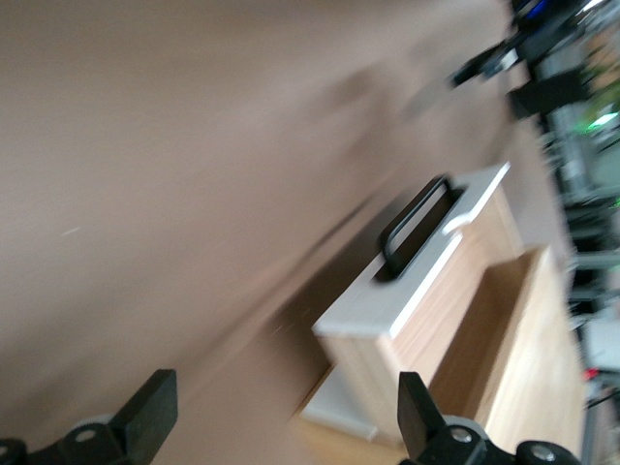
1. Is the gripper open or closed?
It is open.
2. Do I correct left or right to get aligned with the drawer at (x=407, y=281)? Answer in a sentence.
Relative to the end effector, the drawer at (x=407, y=281) falls on the right.
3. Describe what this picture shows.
A tilted view of a small light-wood drawer unit with a white front and a black handle on a brownish surface, with two black gripper fingers at the bottom edge and blurred equipment at the right.
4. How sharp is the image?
The image is rather soft, and the background at the right is clearly blurred.
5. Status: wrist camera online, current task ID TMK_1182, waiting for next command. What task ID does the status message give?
TMK_1182
